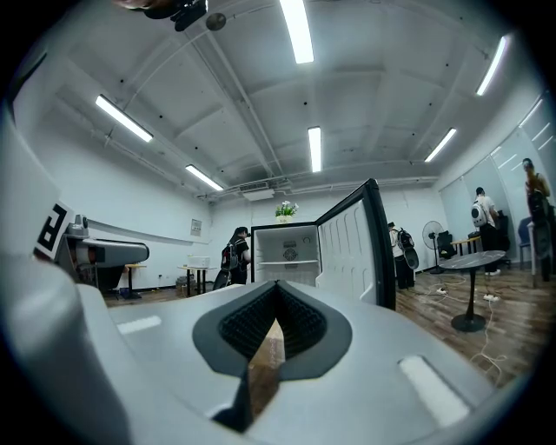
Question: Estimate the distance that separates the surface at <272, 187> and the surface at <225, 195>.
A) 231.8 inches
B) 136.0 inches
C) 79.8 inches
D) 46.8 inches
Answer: C

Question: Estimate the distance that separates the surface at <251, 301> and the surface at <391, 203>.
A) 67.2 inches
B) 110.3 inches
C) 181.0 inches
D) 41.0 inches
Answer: C

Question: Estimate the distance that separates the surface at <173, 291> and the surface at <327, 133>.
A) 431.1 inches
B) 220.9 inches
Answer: B

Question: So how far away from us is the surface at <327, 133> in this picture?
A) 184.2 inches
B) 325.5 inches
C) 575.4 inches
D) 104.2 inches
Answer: D

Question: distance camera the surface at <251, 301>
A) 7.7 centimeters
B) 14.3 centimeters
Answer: A

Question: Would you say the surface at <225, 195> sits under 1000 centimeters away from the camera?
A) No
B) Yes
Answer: B

